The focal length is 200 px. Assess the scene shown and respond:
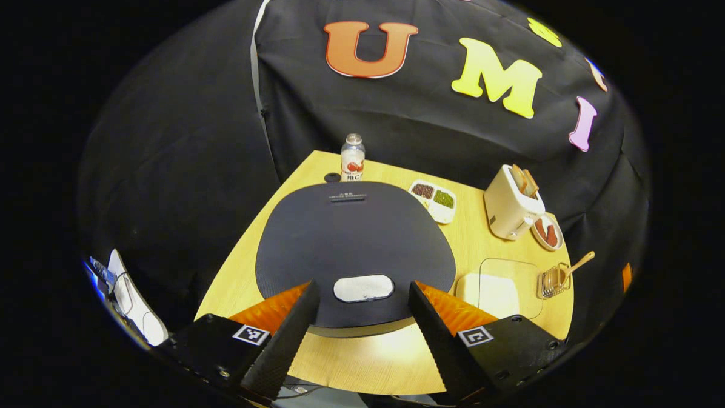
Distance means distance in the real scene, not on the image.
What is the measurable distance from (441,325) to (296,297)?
3.76 inches

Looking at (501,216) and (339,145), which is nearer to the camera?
(501,216)

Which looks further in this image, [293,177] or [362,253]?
[293,177]

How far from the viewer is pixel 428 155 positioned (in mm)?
713

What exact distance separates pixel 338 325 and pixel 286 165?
34.56 inches

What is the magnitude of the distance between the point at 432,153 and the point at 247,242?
0.714 m

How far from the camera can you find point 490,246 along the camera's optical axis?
0.437m

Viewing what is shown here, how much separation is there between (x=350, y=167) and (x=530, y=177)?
0.530 m

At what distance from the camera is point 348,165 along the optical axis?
0.465 metres

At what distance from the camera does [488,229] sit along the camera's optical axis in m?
0.481

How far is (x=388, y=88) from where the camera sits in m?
0.551

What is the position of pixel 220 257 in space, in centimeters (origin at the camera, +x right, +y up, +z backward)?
(-75.1, -31.5, -77.7)

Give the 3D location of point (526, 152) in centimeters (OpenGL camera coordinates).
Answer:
(68.3, 25.2, -56.6)

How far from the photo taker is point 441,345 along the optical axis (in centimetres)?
7.2

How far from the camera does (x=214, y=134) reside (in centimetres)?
53.9

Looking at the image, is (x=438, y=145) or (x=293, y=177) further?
(x=438, y=145)

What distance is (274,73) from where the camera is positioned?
1.704 ft
